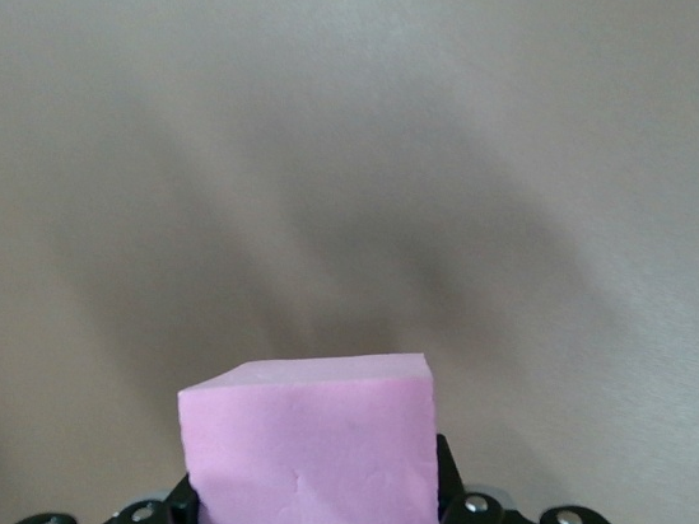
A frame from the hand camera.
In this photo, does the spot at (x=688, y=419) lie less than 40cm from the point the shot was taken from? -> Yes.
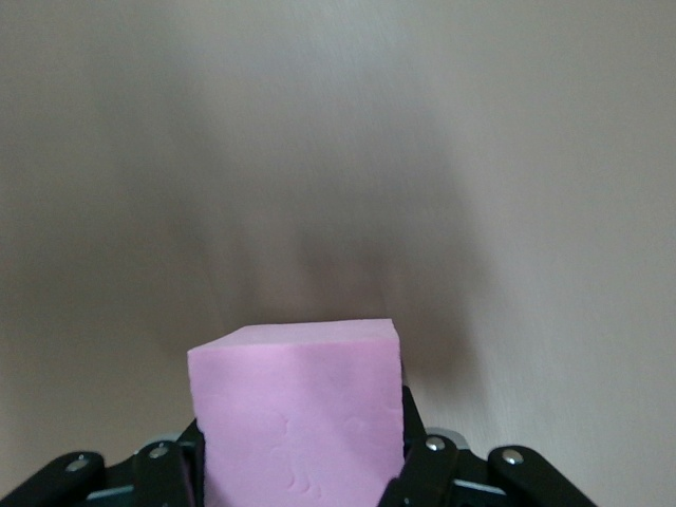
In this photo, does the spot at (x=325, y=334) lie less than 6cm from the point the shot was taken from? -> No.
